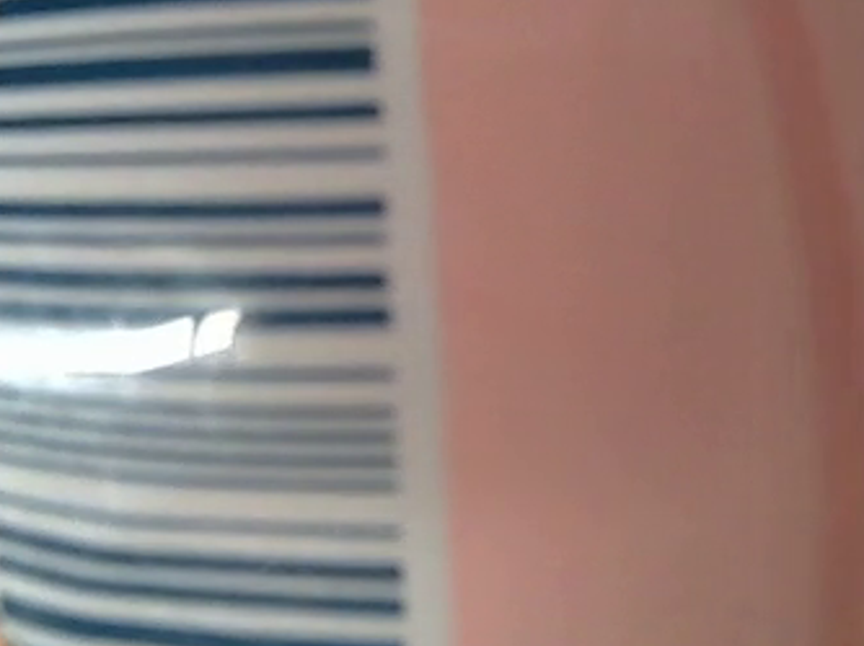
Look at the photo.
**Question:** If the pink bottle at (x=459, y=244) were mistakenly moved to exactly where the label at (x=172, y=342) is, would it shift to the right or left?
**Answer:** left

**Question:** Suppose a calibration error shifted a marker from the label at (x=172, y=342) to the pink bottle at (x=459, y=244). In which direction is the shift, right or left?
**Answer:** right

